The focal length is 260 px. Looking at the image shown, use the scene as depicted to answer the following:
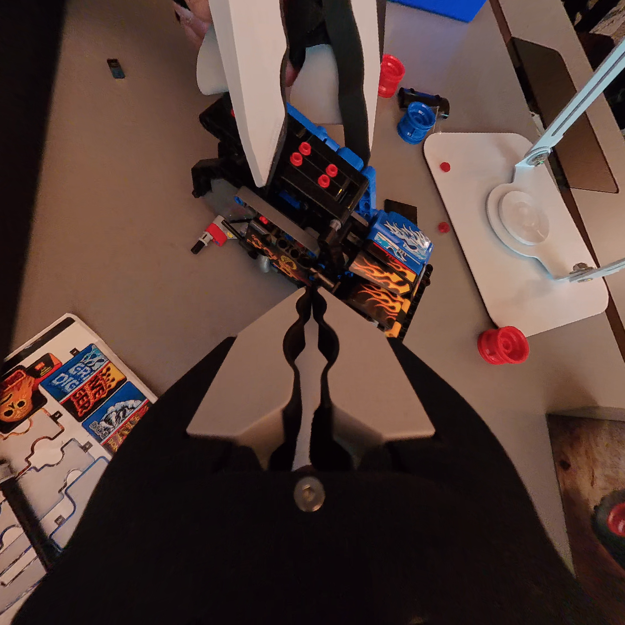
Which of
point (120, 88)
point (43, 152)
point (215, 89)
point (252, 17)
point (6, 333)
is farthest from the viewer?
point (120, 88)

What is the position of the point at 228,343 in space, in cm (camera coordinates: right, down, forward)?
(-2.9, 1.1, 9.1)

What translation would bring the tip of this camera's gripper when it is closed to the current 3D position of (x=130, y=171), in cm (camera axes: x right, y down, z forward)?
(-13.3, -8.8, 3.8)

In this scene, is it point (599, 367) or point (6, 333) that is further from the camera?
point (599, 367)

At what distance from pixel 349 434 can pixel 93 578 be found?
53mm

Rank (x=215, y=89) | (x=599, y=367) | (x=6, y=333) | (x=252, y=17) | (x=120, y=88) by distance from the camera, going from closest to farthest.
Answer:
(x=252, y=17) < (x=215, y=89) < (x=6, y=333) < (x=120, y=88) < (x=599, y=367)

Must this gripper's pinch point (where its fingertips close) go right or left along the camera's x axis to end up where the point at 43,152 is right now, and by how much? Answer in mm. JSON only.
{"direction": "left", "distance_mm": 184}

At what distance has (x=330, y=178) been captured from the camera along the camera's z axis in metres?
0.129

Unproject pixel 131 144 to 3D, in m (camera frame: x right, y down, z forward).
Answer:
(-0.135, -0.126, 0.196)

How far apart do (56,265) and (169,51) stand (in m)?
0.208

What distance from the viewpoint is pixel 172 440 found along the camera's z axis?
2.44 inches

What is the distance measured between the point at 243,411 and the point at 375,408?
35 millimetres

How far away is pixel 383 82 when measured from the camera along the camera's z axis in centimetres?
26.8

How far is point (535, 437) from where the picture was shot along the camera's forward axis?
0.218 metres

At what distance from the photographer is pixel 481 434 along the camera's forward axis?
0.064 metres

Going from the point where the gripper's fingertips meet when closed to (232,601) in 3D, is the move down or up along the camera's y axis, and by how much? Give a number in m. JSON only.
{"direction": "down", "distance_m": 0.057}

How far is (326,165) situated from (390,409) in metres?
0.116

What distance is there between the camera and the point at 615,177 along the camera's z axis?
1.155 feet

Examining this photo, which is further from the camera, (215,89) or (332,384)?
(215,89)

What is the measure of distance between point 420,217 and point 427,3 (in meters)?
0.313

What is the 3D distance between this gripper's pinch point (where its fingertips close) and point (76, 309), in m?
0.146

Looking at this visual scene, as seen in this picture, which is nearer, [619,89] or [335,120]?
[335,120]

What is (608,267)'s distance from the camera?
21.6cm

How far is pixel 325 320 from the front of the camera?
4.07 inches

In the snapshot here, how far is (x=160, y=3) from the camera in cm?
23.6

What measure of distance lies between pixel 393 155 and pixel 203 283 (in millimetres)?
222

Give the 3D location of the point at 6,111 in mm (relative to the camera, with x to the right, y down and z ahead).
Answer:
(-191, -126, 164)
